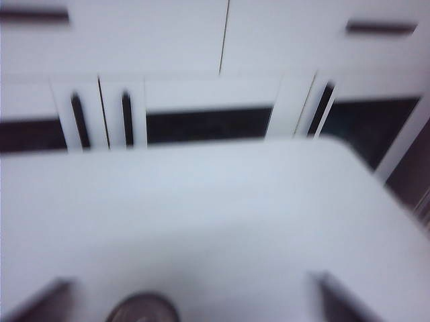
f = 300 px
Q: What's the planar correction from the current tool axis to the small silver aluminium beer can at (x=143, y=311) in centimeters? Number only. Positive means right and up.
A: (-4.9, -12.7)
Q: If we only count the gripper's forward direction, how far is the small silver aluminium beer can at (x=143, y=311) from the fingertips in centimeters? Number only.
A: 8.0
